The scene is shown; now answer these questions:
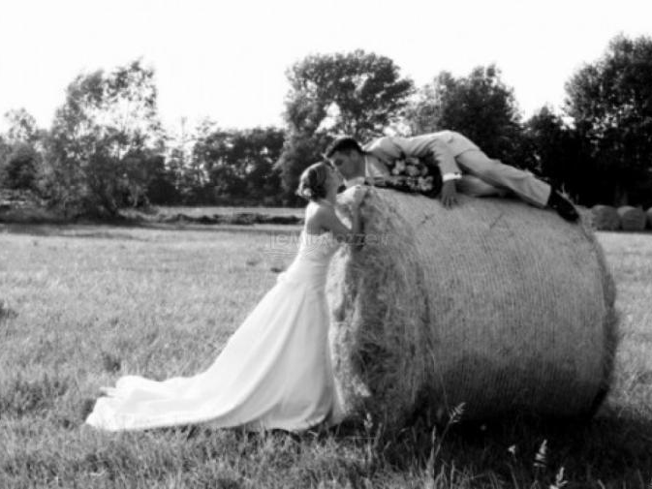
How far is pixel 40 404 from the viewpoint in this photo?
203 inches

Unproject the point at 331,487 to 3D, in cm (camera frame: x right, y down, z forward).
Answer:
(3, 123, 386)

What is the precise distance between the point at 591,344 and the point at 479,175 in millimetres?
1412

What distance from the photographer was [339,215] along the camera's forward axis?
5531 millimetres

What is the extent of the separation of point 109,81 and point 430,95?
24.5 m

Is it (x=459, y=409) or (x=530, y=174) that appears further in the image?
(x=530, y=174)

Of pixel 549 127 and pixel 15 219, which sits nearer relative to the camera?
pixel 15 219

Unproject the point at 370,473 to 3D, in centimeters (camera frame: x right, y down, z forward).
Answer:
(24, 123, 408)

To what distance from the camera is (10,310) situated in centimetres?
827

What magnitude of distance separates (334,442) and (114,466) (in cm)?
127

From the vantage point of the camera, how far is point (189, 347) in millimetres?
6944

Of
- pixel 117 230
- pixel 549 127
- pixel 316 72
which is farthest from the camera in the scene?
pixel 316 72

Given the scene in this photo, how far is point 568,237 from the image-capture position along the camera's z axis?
542cm

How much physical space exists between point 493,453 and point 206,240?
17.6 metres

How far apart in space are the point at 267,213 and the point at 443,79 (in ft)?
67.9

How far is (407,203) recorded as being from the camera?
522 centimetres

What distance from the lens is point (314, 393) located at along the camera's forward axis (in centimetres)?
522

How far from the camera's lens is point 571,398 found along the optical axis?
5209mm

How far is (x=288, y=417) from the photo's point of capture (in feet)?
16.6

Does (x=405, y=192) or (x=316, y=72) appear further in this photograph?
(x=316, y=72)

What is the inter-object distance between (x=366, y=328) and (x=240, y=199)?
193 feet

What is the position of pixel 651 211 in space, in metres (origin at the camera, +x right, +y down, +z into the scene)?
(15.02, -1.52, 35.27)

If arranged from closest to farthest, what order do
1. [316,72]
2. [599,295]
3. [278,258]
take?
1. [599,295]
2. [278,258]
3. [316,72]
